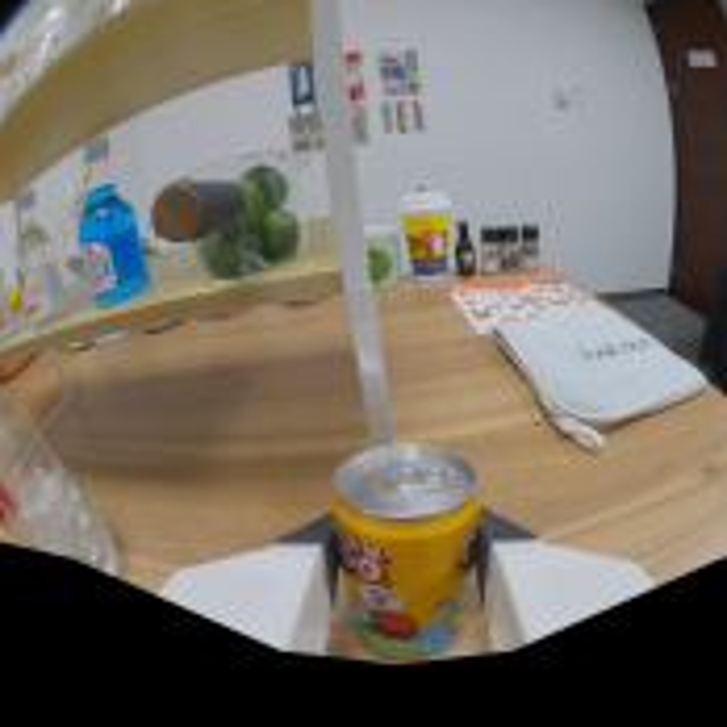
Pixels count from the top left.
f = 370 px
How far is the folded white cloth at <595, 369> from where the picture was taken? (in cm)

28.4 cm

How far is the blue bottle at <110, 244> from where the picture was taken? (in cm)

15.3 cm

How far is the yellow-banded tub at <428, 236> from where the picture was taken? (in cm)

55.4 cm

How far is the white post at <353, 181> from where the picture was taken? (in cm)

12.6 cm

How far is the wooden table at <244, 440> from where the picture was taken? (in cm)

30.8 cm

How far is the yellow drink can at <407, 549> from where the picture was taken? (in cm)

9.9 cm

